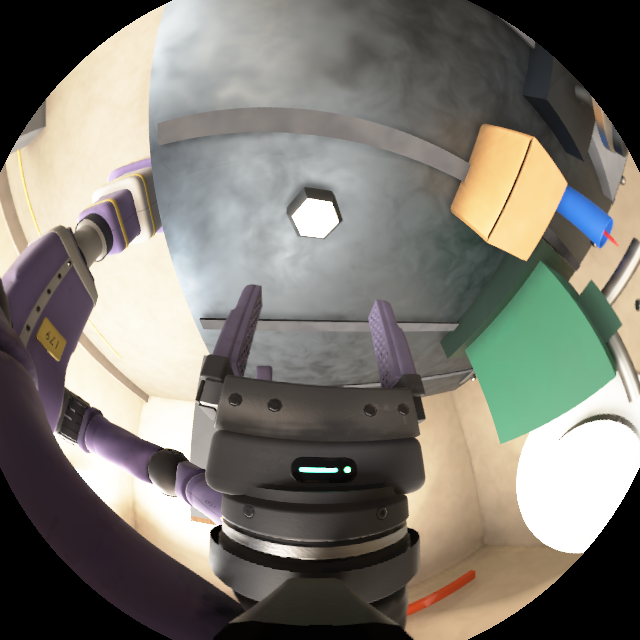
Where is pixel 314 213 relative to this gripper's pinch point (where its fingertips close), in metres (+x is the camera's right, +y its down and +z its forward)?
(-0.005, -0.112, 0.094)

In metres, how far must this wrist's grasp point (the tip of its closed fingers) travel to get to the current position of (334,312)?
0.28

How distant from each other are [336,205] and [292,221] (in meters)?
0.06

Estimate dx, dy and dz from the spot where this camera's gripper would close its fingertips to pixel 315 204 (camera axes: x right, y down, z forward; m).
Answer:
(-0.004, -0.119, 0.085)

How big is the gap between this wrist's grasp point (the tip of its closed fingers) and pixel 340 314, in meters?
0.29

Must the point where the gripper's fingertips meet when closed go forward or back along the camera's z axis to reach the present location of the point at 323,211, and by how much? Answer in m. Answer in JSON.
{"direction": "forward", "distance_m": 0.093}

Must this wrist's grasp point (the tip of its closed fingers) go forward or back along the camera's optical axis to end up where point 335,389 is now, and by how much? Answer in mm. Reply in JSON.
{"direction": "back", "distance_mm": 60}

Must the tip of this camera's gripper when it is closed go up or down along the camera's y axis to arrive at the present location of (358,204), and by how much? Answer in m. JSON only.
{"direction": "up", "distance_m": 0.140}

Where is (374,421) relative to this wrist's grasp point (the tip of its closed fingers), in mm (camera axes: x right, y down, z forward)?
(19, 44, -67)

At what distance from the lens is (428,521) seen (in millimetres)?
2153

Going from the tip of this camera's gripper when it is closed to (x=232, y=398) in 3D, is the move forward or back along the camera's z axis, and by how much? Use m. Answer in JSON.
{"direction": "back", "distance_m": 0.069}

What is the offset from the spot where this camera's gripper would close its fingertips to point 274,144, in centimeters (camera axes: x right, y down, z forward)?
(-5.0, -18.5, 4.6)

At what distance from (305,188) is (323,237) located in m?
0.07

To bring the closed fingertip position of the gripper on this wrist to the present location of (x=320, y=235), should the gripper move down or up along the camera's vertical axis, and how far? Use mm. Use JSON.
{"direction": "up", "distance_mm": 93}

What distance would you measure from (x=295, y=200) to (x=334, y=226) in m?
0.06

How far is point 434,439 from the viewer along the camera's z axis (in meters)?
3.26

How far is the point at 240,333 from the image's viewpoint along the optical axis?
0.306 ft

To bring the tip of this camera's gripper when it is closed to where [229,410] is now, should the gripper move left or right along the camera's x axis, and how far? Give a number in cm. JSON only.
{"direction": "left", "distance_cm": 2.7}

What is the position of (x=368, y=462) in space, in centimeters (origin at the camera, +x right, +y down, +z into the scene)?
(1.4, 4.2, 5.2)

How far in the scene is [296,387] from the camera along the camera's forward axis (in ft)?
0.22
